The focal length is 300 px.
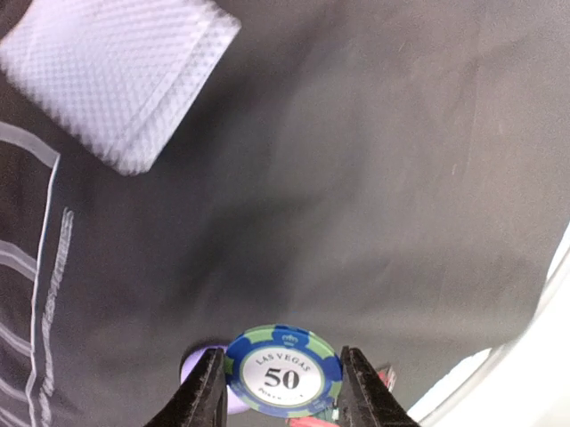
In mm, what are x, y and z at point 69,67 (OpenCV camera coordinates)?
(-79, -53, 85)

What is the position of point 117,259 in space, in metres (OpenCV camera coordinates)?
(-0.080, 0.024, 0.131)

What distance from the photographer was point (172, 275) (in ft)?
0.44

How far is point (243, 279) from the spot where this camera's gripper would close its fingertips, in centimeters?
4.8

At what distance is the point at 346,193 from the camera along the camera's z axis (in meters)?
0.12

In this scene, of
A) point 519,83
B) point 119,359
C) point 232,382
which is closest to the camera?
point 232,382

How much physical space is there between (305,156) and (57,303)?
162mm

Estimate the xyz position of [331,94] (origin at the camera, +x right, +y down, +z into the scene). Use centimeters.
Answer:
(1.9, -4.5, 11.3)

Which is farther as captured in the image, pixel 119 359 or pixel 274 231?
pixel 119 359

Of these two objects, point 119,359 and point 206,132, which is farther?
point 119,359

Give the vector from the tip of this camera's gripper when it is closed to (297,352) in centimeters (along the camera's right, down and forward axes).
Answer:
(0.4, -1.1, -1.4)

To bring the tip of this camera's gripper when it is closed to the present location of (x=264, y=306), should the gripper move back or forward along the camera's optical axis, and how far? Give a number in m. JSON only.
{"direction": "forward", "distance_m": 0.044}

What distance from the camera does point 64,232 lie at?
128mm

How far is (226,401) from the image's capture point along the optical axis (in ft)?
0.24

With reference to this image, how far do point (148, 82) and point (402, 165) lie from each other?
0.340 ft

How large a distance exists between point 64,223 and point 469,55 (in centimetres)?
21.1

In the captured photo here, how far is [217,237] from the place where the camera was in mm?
128

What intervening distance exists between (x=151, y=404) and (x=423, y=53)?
0.813ft

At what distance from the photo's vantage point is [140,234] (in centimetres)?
12.8

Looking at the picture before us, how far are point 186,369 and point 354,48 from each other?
0.18 m

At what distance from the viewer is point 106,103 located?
9.0 centimetres

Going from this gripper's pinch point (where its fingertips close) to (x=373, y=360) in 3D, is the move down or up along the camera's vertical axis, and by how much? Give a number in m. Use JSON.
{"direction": "down", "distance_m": 0.032}

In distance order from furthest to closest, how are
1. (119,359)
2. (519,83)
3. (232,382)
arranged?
(119,359)
(519,83)
(232,382)

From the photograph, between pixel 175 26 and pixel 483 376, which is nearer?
pixel 175 26

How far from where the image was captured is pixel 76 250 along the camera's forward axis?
0.13 m

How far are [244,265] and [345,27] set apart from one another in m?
0.11

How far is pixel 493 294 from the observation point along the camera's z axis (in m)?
0.14
